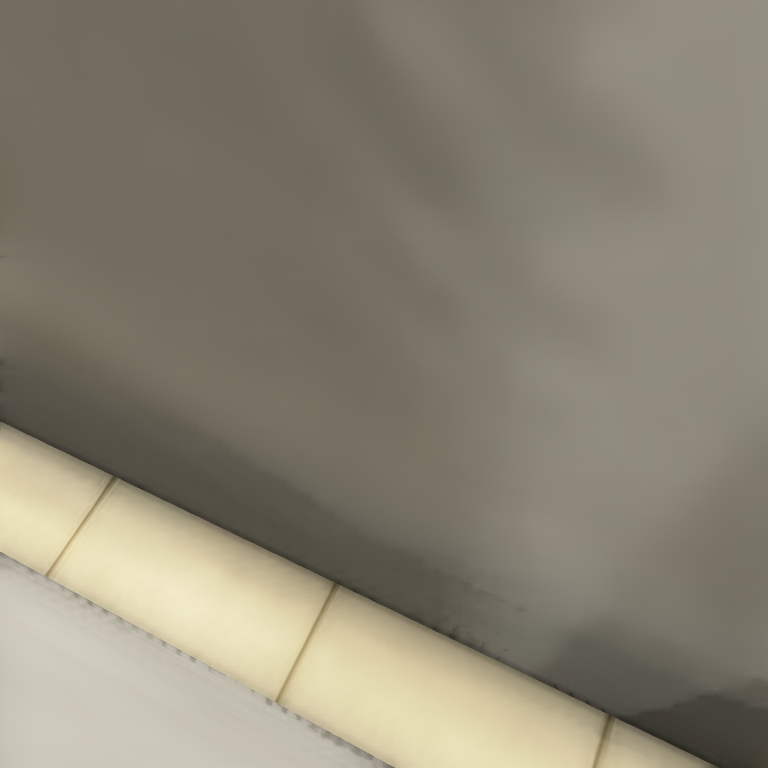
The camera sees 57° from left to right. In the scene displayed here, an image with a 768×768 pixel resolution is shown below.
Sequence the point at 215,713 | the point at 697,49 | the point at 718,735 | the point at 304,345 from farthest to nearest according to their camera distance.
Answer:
the point at 718,735
the point at 304,345
the point at 215,713
the point at 697,49

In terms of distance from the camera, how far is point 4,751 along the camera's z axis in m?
0.06

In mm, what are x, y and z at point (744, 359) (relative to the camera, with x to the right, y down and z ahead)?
(89, -6, 173)

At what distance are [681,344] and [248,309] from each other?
16.4 cm

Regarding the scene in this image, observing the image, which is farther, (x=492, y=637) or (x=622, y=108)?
(x=492, y=637)

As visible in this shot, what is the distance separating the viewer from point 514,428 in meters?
0.26

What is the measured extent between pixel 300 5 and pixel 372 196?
52 millimetres

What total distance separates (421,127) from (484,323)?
0.07 m

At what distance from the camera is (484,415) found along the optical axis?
262 mm

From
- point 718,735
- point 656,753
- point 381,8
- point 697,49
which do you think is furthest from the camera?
point 656,753

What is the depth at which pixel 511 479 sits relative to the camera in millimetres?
302

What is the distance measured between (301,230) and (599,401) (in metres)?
0.11

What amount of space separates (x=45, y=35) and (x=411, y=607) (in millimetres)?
584

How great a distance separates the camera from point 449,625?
66.0cm

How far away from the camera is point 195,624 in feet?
2.44

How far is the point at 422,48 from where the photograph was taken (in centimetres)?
14.0

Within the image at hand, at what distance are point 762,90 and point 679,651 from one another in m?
0.36

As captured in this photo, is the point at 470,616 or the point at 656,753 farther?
the point at 656,753

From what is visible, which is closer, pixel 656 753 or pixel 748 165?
pixel 748 165

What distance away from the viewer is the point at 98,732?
0.10 m

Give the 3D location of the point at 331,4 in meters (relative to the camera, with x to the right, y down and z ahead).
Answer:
(-0.011, -0.076, 0.141)

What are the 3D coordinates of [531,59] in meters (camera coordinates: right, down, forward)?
(0.028, -0.061, 0.131)

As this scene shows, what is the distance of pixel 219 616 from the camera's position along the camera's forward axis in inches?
29.39
